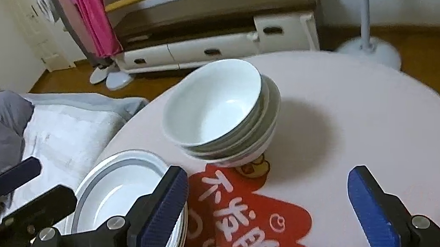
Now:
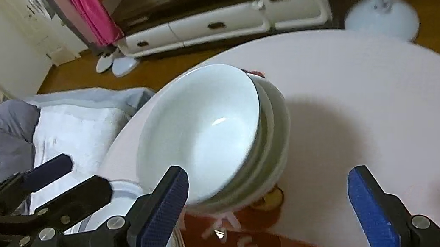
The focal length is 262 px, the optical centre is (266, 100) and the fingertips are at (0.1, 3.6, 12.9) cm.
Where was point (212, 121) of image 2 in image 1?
[223, 101]
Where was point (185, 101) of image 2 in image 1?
[201, 86]
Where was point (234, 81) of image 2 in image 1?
[245, 72]
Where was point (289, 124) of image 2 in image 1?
[280, 103]
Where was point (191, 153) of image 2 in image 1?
[202, 125]
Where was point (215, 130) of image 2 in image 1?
[223, 110]
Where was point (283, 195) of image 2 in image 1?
[269, 166]
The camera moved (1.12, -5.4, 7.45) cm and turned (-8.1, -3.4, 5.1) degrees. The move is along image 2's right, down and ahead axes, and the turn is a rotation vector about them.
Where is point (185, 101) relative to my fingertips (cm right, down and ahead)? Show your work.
Match in image 1: (201, 86)
Lens distortion: small
With the camera's turn undone = (201, 86) rotated by (8.1, 3.4, -5.1) degrees = (214, 54)
Parallax in y = 54 − 101 = -47 px
Pixels from centre = 54 − 100 = -46 px
Depth = (focal length × move down − pixels from centre × move ahead) / parallax = (262 × (-5.4) − (-46) × 7.45) / (-47) = (-1414.8 − (-342.7)) / (-47) = -1072.1 / (-47) = 22.8 cm
Right of the camera ≈ -7.3 cm
Down from the camera ≈ 0.1 cm
Offset = (right, down, depth) − fingertips = (-7.3, 0.1, 22.8) − (0.1, 3.6, 12.9) = (-7.4, -3.5, 9.9) cm
If I closed now, would that point be between the fingertips? no
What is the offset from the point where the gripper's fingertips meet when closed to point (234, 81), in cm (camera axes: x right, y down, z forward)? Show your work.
Match in image 1: (245, 72)
Lens distortion: small
With the camera's turn undone = (245, 72) rotated by (8.1, 3.4, -5.1) degrees = (256, 35)
Parallax in y = 35 − 81 = -46 px
Pixels from centre = 35 − 100 = -65 px
Depth = (focal length × move down − pixels from centre × move ahead) / parallax = (262 × (-5.4) − (-65) × 7.45) / (-46) = (-1414.8 − (-484.25)) / (-46) = -930.55 / (-46) = 20.2 cm
Right of the camera = (x − centre x) × depth / focal length = (234 − 266) × 20.2 / 262 = -2.5 cm
Down from the camera = (y − centre y) × depth / focal length = (81 − 100) × 20.2 / 262 = -1.5 cm
Offset = (right, down, depth) − fingertips = (-2.5, -1.5, 20.2) − (0.1, 3.6, 12.9) = (-2.6, -5.1, 7.3) cm
If I closed now, would that point be between the fingertips? no
